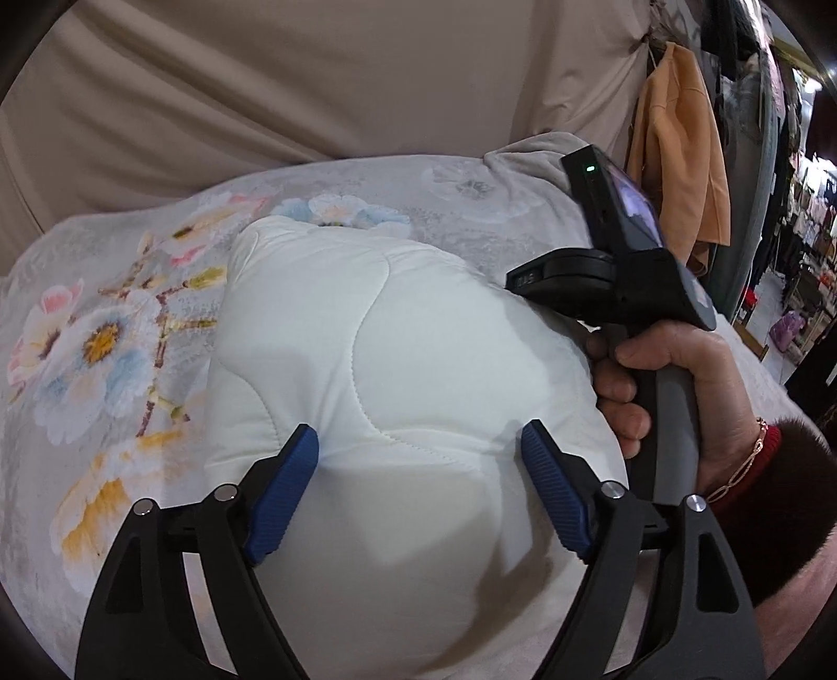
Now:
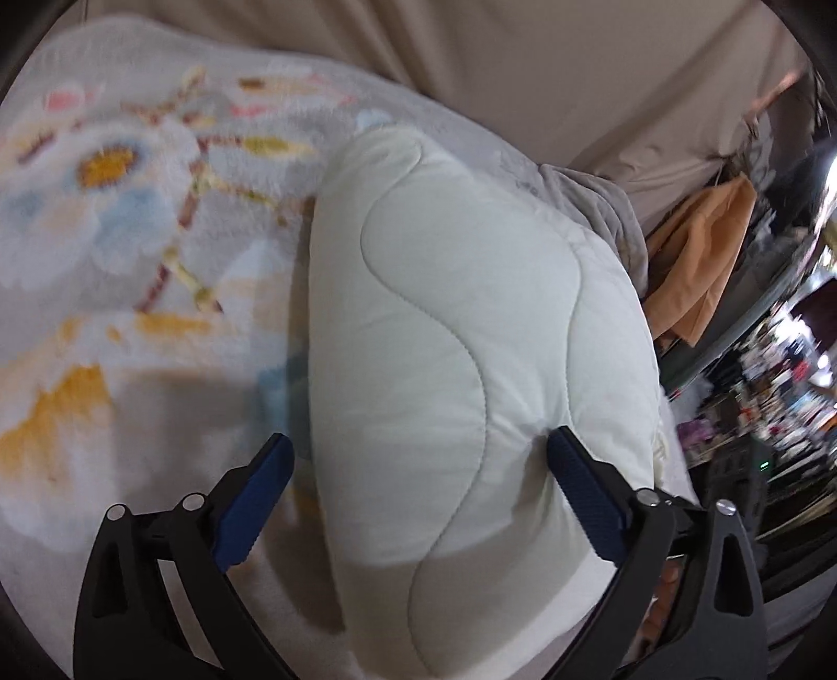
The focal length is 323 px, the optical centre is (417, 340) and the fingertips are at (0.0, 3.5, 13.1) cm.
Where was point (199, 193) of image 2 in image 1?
[166, 338]
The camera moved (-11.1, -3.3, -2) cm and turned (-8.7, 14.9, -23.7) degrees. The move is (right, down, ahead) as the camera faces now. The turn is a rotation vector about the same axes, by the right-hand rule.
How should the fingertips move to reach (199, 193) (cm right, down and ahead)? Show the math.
Same point in image 1: (166, 338)
Lens distortion: too large to triangulate
Depth ~ 19.3 cm
Right of the camera ~ -17.2 cm
Down from the camera ~ -11.7 cm
From the fingertips = (right, down, depth) - fingertips = (-17.2, -11.7, 19.3) - (0.0, 3.5, 13.1) = (-17.2, -15.2, 6.2) cm
Would closing now pinch that exact spot? no
